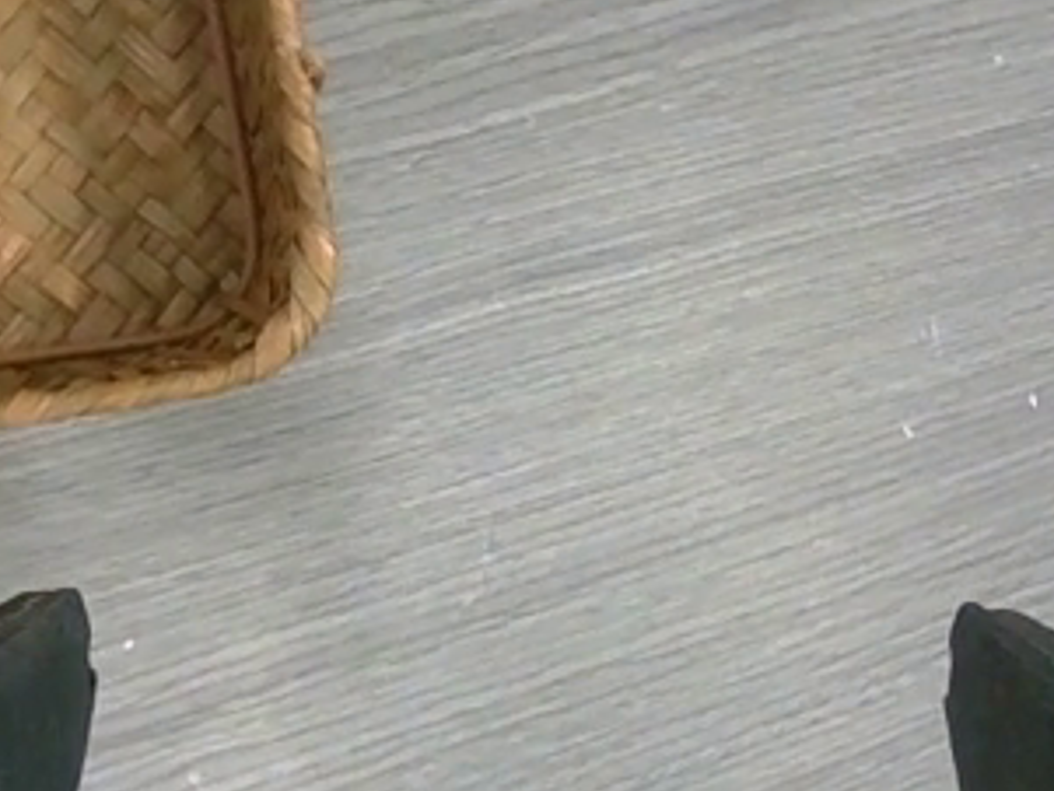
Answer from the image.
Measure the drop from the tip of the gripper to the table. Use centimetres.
Roughly 15.4 cm
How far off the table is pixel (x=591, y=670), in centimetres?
Roughly 0.0 cm
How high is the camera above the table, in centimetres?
Roughly 29.2 cm
